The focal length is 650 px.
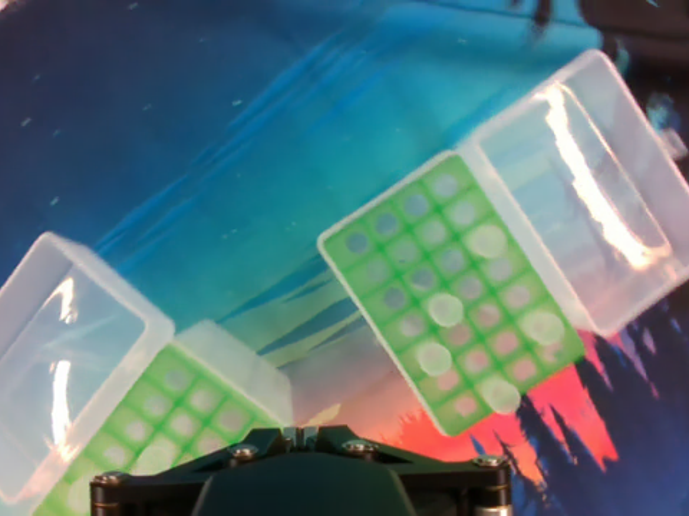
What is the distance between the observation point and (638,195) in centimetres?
47.4

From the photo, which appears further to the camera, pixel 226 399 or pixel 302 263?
pixel 302 263

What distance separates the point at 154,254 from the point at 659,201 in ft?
1.181

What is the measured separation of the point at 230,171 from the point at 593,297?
0.898 ft

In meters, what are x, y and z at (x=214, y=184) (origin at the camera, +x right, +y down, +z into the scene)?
(-0.092, -0.052, 0.456)

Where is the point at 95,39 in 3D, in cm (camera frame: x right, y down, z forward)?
(-17.3, -15.2, 44.6)

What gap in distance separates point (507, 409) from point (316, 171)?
0.711 feet

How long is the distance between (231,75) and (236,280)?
5.68 inches

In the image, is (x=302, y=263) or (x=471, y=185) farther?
(x=302, y=263)

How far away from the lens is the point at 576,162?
0.470m

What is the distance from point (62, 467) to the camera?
0.328 meters

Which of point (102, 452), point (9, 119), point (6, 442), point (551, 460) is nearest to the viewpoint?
point (102, 452)

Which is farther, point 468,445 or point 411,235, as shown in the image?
point 468,445

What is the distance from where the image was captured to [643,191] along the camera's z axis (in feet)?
1.558

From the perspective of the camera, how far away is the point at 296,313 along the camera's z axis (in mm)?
464

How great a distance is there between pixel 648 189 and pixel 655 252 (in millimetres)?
45

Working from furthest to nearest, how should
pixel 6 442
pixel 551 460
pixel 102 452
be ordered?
pixel 551 460 > pixel 6 442 > pixel 102 452

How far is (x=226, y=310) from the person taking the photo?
46.1 centimetres

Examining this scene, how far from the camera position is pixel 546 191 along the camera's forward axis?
470mm

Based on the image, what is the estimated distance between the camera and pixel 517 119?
467 millimetres

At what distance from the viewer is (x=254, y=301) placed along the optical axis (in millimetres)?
462

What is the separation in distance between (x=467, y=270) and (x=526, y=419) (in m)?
0.194

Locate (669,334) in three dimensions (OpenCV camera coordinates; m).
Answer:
(0.233, 0.055, 0.482)
